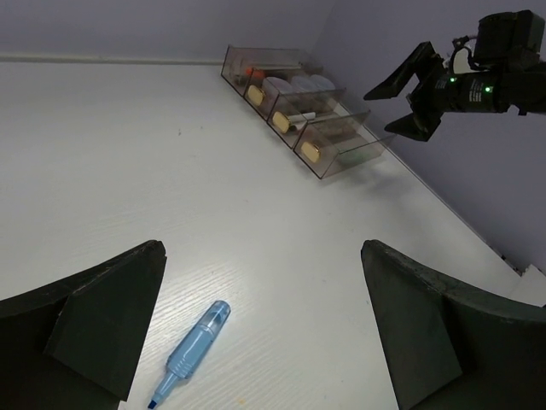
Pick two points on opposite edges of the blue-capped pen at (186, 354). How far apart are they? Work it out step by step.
Physical size ≈ 2.5 cm
Edges: (176, 347), (198, 362)
Size in the image = √((198 − 176)² + (362 − 347)²) = 27 px
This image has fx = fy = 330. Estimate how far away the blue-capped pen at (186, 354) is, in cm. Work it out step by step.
Distance from the camera = focal length × physical size / size in the image = 330 × 2.5 / 27 = 30.6 cm
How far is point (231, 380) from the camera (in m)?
0.314
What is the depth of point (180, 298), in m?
0.347
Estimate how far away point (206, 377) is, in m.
0.307
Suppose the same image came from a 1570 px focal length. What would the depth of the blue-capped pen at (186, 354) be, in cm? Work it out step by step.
Distance from the camera = focal length × physical size / size in the image = 1570 × 2.5 / 27 = 145.4 cm
